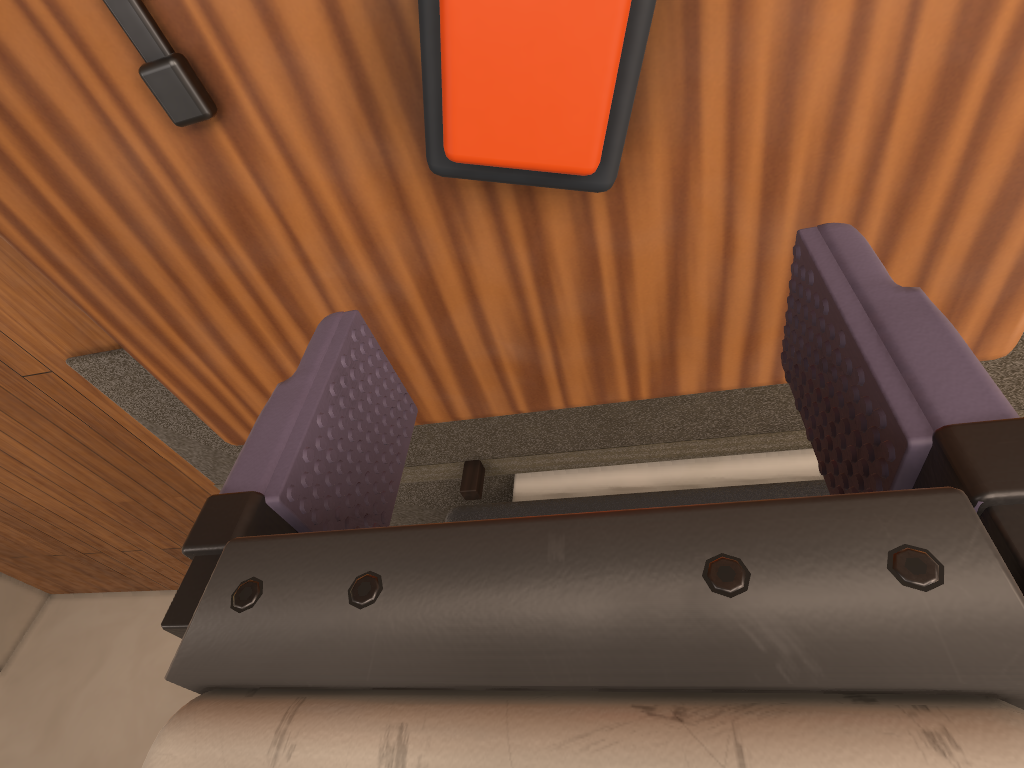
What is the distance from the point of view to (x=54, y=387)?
178.7 cm

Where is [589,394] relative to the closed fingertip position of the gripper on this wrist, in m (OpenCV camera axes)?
(0.047, 0.020, 0.296)

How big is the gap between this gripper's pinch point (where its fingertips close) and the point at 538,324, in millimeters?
248

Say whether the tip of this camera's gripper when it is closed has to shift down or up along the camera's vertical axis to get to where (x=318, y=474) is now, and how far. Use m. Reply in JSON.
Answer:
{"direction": "down", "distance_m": 0.029}

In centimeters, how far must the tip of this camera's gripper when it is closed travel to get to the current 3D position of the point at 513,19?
13.4

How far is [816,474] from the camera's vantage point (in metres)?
1.603

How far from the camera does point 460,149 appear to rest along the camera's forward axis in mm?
229

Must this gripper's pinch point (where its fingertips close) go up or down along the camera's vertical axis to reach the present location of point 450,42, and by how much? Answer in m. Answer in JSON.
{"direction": "up", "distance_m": 0.114}

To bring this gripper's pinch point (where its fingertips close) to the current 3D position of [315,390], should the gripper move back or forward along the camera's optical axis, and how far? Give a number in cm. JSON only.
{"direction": "back", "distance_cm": 1.9}

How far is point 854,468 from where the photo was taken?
0.299 feet

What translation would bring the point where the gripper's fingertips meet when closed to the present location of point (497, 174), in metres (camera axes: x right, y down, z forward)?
(-0.021, -0.085, 0.120)

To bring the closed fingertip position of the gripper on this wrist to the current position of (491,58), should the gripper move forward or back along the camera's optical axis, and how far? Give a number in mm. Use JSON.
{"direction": "forward", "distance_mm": 72}

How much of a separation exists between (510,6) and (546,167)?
60mm

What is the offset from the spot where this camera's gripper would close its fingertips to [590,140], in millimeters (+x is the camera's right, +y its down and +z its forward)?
(18, -88, 92)

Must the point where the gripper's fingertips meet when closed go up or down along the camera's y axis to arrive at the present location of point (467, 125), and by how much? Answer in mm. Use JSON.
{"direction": "up", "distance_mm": 94}

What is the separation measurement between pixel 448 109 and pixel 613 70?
6.6 centimetres

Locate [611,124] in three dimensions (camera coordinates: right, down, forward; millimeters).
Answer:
(42, -110, 229)

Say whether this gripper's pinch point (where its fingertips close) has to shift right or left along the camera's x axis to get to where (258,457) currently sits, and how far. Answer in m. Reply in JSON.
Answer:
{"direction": "left", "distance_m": 0.061}

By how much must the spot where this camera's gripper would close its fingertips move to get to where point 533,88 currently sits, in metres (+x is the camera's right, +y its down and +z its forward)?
(-0.006, -0.102, 0.079)

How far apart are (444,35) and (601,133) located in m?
0.070
